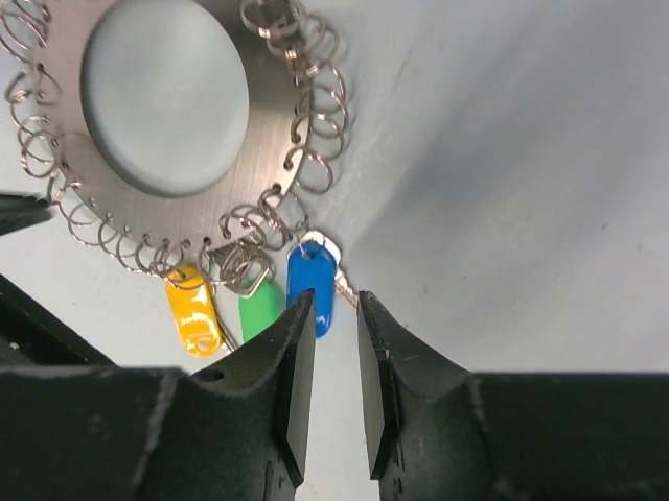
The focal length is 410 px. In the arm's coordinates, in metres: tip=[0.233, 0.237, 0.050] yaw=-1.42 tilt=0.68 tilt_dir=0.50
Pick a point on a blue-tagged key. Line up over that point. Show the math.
Blue-tagged key: at (312, 265)
Where the gripper would land: (360, 269)
Gap right in the image ≈ -0.022 m
Gap up in the image ≈ 0.001 m
Image right, in the arm's axes = (cos(yaw), sin(yaw)) = (cos(-1.42), sin(-1.42)) = (0.150, -0.989)
Image up, in the arm's axes = (-sin(yaw), cos(yaw)) = (0.989, 0.150)
Move = gap right × image right + gap up × image up = -0.022 × (0.150, -0.989) + 0.001 × (0.989, 0.150) = (-0.002, 0.022) m
New position = tip + move = (0.233, 0.237) + (-0.002, 0.022) = (0.231, 0.259) m
Distance to move = √((-0.002)² + 0.022²) = 0.022 m
Lined up to begin with (within 0.02 m)? 0.022 ≥ 0.02, so no
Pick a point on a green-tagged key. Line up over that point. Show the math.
Green-tagged key: at (258, 310)
Where the gripper would land: (360, 269)
Gap right in the image ≈ -0.050 m
Gap up in the image ≈ -0.024 m
Image right, in the arm's axes = (cos(yaw), sin(yaw)) = (cos(-1.42), sin(-1.42)) = (0.150, -0.989)
Image up, in the arm's axes = (-sin(yaw), cos(yaw)) = (0.989, 0.150)
Move = gap right × image right + gap up × image up = -0.050 × (0.150, -0.989) + (-0.024) × (0.989, 0.150) = (-0.031, 0.046) m
New position = tip + move = (0.233, 0.237) + (-0.031, 0.046) = (0.202, 0.283) m
Distance to move = √((-0.031)² + 0.046²) = 0.055 m
Lined up to begin with (within 0.02 m)? 0.055 ≥ 0.02, so no
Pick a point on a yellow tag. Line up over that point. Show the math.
Yellow tag: at (193, 310)
Where the gripper would land: (360, 269)
Gap right in the image ≈ -0.086 m
Gap up in the image ≈ -0.025 m
Image right, in the arm's axes = (cos(yaw), sin(yaw)) = (cos(-1.42), sin(-1.42)) = (0.150, -0.989)
Image up, in the arm's axes = (-sin(yaw), cos(yaw)) = (0.989, 0.150)
Move = gap right × image right + gap up × image up = -0.086 × (0.150, -0.989) + (-0.025) × (0.989, 0.150) = (-0.038, 0.081) m
New position = tip + move = (0.233, 0.237) + (-0.038, 0.081) = (0.195, 0.318) m
Distance to move = √((-0.038)² + 0.081²) = 0.089 m
Lined up to begin with (within 0.02 m)? 0.089 ≥ 0.02, so no
